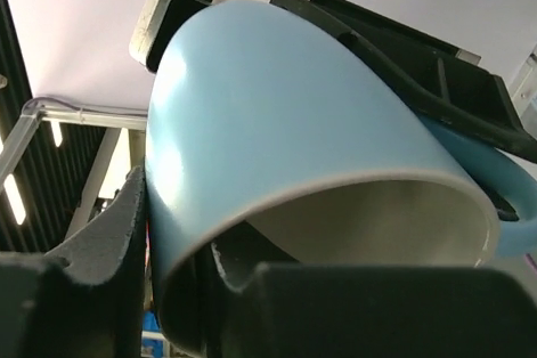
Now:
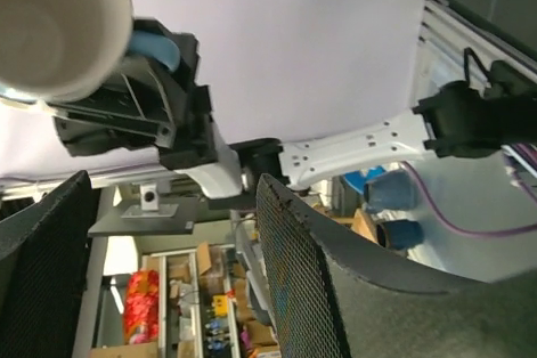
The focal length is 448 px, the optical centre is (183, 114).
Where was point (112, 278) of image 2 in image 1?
[104, 201]
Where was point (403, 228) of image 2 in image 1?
hidden
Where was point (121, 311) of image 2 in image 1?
hidden
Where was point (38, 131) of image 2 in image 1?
[94, 58]
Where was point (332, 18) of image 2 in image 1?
[445, 12]
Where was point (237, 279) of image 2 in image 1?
hidden
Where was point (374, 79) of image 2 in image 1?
hidden
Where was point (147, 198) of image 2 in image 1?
hidden
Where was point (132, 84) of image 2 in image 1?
moved
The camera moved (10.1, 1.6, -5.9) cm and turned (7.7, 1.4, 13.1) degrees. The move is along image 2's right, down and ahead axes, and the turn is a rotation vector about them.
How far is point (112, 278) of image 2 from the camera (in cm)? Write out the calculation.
Same point in image 1: (104, 201)
Lens distortion: small
Corrected for the turn = (104, 201) rotated by (-7.7, -1.4, -13.1) degrees = (119, 283)
Shift in x = 119 - 112 = 7 px, too small to triangulate
Estimated depth ≈ 451.0 cm
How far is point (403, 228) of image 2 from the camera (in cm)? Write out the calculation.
Same point in image 1: hidden, so can't triangulate
Estimated depth ≈ 93.4 cm
